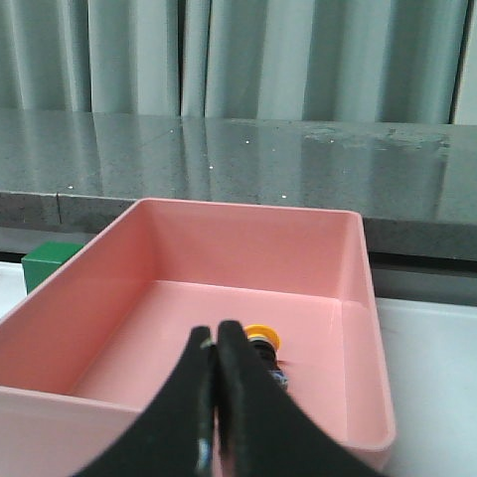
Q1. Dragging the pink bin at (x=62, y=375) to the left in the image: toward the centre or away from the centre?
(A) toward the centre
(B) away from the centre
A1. B

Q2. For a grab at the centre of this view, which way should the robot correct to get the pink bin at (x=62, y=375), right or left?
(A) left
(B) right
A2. A

